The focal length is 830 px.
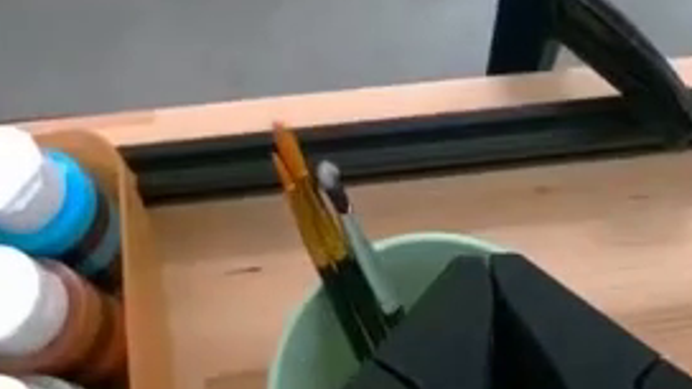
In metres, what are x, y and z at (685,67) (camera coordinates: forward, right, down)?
(0.346, 0.149, -0.056)

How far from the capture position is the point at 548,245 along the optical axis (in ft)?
1.066

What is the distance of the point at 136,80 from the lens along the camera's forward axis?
1.338 m

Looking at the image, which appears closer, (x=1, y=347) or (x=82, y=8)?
(x=1, y=347)

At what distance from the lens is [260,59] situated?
52.52 inches

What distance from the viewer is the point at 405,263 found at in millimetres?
229

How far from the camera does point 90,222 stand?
273 millimetres

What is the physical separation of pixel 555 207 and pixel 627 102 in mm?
51

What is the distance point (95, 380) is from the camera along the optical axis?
278 mm

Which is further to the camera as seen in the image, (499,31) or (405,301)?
(499,31)

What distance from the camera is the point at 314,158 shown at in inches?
13.06

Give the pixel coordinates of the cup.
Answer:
[316,385]

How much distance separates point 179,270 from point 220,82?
1.022 m

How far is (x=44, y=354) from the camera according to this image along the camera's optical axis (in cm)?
24.6

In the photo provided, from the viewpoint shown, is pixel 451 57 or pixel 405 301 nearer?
pixel 405 301

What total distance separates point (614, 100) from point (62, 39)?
3.969ft

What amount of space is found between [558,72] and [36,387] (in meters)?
0.228

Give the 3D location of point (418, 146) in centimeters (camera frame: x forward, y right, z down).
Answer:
(33.2, 3.0, -2.0)
